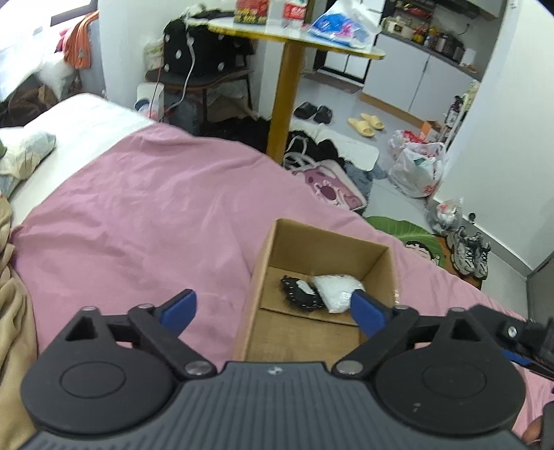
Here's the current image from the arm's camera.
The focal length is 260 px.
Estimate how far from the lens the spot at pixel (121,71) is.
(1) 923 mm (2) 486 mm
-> 1
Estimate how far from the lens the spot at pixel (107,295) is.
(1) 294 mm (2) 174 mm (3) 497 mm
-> 1
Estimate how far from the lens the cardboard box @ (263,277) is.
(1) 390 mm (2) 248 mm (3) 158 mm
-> 2
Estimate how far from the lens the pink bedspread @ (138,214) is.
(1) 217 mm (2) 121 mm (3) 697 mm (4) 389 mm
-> 4
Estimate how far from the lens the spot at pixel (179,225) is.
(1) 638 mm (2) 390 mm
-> 2
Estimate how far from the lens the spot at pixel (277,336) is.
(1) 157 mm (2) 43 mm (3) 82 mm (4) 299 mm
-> 4
